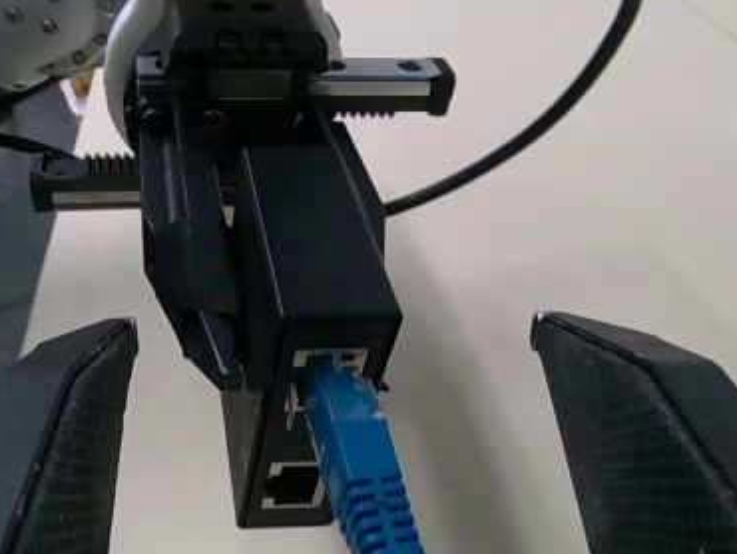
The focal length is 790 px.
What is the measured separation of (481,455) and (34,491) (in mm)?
214

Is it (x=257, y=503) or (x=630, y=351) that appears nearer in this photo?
(x=630, y=351)

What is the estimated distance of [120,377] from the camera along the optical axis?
92 mm

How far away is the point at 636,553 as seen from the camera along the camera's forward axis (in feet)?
0.270

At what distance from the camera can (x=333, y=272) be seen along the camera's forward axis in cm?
13.0

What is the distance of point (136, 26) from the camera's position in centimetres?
17.8

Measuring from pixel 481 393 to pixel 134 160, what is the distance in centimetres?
15.2

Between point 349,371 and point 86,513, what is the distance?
6.0 centimetres

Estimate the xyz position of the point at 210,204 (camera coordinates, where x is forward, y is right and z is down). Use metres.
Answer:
(0.148, -0.030, -0.014)

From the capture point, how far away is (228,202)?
6.08 inches

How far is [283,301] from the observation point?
0.403ft

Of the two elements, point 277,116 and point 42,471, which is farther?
point 277,116

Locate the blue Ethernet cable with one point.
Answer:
(373,503)

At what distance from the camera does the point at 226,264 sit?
0.142 metres

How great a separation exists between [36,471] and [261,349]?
67 millimetres

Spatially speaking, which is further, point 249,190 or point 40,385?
point 249,190

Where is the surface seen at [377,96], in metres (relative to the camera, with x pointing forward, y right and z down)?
(0.185, 0.002, -0.042)

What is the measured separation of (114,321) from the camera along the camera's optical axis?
3.78 inches
